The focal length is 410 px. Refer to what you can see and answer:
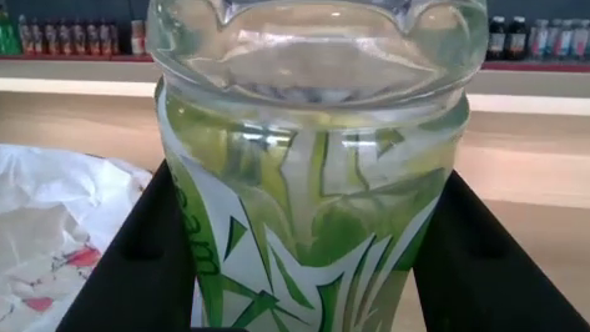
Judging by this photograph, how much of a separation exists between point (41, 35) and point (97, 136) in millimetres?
1694

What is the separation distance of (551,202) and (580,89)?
0.608 feet

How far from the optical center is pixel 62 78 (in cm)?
52.9

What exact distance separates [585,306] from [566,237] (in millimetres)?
118

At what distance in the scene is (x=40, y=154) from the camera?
47.6cm

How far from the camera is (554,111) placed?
1.408 ft

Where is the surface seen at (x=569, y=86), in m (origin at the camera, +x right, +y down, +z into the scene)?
(0.292, -0.085, 0.454)

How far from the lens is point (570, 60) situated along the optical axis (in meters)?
1.744

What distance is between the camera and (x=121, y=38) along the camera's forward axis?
2027 millimetres

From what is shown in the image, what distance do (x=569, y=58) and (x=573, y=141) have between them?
1.495m

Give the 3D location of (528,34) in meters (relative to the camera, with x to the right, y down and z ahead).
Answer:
(0.958, -0.544, 1.738)

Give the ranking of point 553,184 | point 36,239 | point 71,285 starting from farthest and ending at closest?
point 553,184, point 36,239, point 71,285

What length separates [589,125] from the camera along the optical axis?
1.723ft

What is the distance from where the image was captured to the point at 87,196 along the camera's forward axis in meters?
0.494

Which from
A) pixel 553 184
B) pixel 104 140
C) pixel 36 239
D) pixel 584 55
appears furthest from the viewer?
pixel 584 55

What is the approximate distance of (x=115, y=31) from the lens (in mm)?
1942

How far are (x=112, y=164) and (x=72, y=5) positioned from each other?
1.913 m

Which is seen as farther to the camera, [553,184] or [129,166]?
[553,184]

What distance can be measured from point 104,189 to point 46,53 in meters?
1.888

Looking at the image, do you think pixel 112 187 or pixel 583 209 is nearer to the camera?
pixel 112 187

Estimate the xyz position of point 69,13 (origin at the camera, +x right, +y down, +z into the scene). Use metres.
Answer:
(-1.158, -0.781, 2.002)

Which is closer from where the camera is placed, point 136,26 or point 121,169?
point 121,169

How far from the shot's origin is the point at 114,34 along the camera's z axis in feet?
6.331
